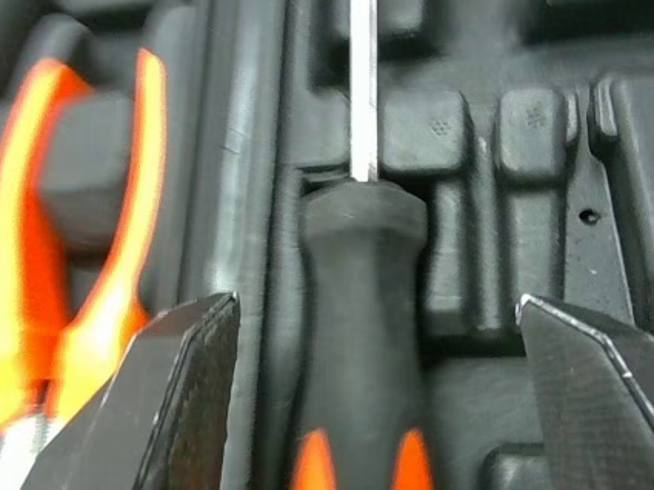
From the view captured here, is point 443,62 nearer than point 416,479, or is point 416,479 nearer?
point 416,479

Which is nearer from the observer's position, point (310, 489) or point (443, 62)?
point (310, 489)

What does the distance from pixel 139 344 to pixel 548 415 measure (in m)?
0.069

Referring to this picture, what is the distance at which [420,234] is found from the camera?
11.9 cm

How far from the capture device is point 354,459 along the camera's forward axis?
10.1 cm

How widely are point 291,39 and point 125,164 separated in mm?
46

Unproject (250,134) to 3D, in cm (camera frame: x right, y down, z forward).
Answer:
(-1.6, -2.3, 13.0)

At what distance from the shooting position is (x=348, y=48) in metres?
0.136

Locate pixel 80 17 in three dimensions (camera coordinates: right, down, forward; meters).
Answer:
(-0.065, -0.060, 0.167)

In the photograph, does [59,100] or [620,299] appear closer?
[620,299]

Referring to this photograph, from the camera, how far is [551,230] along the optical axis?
0.378ft

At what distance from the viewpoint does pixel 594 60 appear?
0.435ft

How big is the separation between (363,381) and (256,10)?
0.282 ft

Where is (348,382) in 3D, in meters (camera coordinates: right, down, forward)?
(0.004, 0.025, 0.107)

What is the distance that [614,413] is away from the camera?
0.222 ft

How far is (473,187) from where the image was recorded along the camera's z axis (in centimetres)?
12.4

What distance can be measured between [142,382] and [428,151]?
76 mm

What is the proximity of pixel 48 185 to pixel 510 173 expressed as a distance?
0.103m

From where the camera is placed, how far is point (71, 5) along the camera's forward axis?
0.166 m

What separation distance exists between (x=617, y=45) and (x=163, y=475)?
127 mm

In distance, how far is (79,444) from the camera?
0.208 feet
